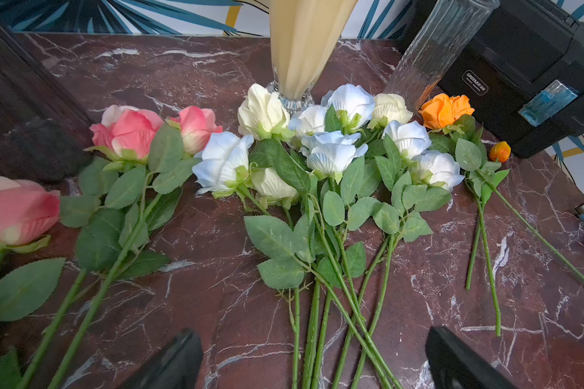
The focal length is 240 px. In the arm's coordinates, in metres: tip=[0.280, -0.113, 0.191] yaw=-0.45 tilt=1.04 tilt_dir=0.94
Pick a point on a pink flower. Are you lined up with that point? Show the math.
Pink flower: pixel (128, 127)
Spot straight below the gripper: (261, 348)
Offset right in the picture ≈ -0.171 m
Offset up in the picture ≈ 0.193 m
Picture right, in the arm's axes = (cos(yaw), sin(yaw)) = (cos(-0.45), sin(-0.45)) = (0.900, -0.435)
Picture up, in the arm's axes = (-sin(yaw), cos(yaw)) = (0.435, 0.900)
Move = offset right * picture right + offset up * picture up = -0.171 * (0.900, -0.435) + 0.193 * (0.435, 0.900) = (-0.070, 0.248) m
New position = tip + move = (0.280, -0.113) + (-0.070, 0.248) = (0.210, 0.135) m
Distance to move = sqrt((-0.070)^2 + 0.248^2) = 0.258 m
Lined up (within 0.02 m)? 0.258 >= 0.02, so no
